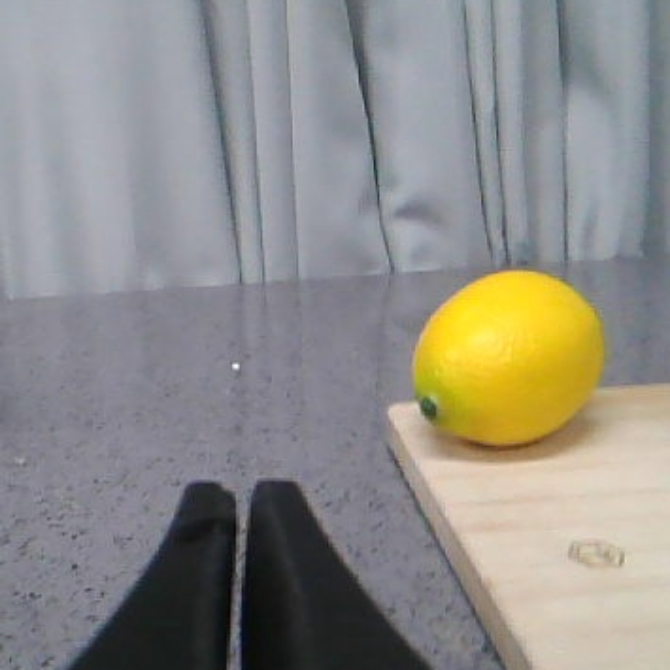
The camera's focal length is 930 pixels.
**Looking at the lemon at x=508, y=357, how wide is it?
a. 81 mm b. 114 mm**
a

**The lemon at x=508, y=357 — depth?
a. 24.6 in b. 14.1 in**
b

